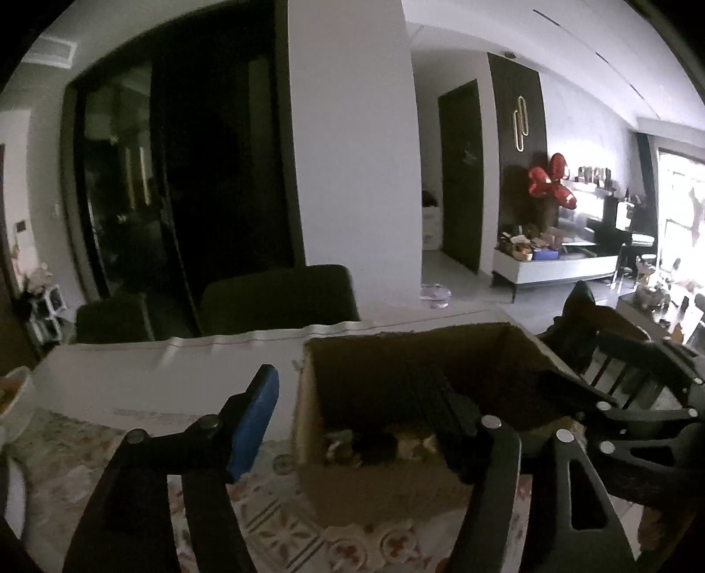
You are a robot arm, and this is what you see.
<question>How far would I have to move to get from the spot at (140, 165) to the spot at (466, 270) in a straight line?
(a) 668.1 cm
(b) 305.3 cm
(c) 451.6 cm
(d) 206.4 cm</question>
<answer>(b) 305.3 cm</answer>
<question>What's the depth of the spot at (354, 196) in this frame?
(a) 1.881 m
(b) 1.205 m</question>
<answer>(b) 1.205 m</answer>
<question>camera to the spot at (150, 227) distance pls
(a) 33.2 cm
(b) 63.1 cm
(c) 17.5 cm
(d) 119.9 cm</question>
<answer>(d) 119.9 cm</answer>
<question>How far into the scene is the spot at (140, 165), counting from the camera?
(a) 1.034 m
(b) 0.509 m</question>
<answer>(a) 1.034 m</answer>
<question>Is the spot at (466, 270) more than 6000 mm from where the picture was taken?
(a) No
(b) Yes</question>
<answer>(a) No</answer>
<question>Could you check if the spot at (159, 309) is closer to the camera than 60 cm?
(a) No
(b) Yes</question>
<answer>(a) No</answer>
